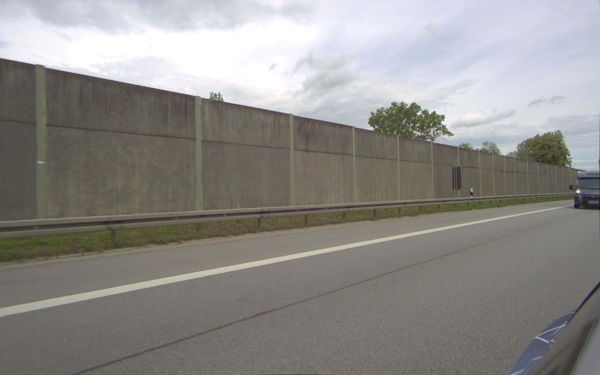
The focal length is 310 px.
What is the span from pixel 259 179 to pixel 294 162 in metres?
1.92

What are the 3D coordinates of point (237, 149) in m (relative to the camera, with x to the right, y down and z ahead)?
(-2.09, -1.20, 11.19)

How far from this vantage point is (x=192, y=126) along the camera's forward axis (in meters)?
10.1

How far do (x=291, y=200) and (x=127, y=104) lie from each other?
6.65 meters

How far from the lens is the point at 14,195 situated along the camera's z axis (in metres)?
7.32

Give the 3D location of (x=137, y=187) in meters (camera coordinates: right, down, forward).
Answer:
(-4.61, 0.09, 9.03)

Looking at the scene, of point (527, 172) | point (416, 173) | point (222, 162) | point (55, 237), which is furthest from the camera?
point (527, 172)

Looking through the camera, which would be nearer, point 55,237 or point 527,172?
point 55,237

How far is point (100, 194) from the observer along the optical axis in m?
8.43

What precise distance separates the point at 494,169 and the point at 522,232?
20.6 meters

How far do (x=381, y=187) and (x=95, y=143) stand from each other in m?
13.0

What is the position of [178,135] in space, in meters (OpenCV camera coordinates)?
(-3.71, -1.49, 9.83)

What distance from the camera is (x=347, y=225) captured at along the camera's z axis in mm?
10997

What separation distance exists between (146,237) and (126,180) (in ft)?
7.09

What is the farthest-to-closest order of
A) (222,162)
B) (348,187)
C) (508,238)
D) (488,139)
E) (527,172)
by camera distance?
(488,139) > (527,172) > (348,187) > (222,162) > (508,238)

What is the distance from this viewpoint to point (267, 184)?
12.0m

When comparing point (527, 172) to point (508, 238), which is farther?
point (527, 172)

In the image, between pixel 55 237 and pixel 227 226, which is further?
pixel 227 226

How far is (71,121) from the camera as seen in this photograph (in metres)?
8.05

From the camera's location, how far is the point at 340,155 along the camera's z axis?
1470 centimetres

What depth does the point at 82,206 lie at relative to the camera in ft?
26.7

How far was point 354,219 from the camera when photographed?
486 inches

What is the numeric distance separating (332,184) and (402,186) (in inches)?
234
